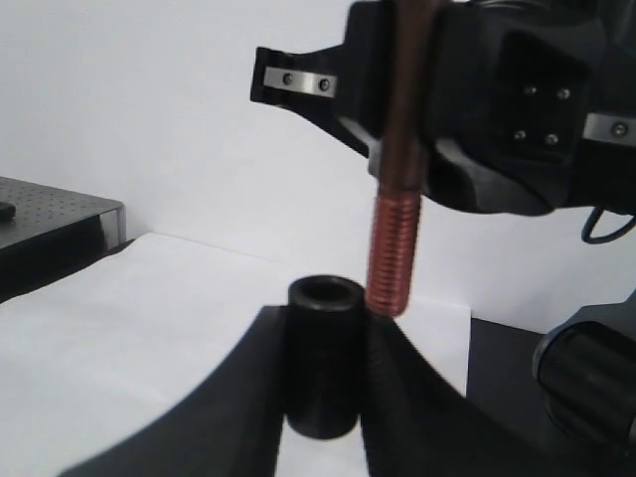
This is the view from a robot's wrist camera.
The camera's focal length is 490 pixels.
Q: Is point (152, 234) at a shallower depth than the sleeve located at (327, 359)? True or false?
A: false
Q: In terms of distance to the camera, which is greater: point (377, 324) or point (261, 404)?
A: point (377, 324)
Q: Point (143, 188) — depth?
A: 80.5cm
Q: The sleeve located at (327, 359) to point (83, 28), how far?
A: 79.9cm
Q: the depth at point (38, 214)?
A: 78.4cm
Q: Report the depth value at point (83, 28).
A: 74.6cm
